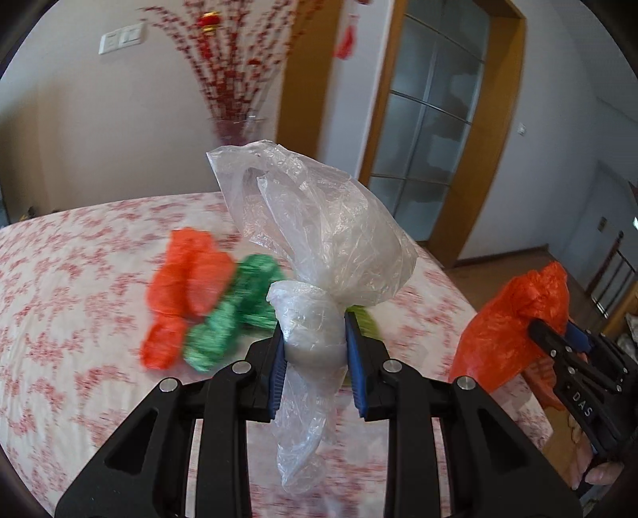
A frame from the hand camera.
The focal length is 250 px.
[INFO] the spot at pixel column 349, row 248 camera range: 0.115m
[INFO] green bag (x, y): column 231, row 311
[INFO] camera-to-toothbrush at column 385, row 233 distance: Toothbrush not found
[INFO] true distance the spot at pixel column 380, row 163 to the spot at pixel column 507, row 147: 0.940m
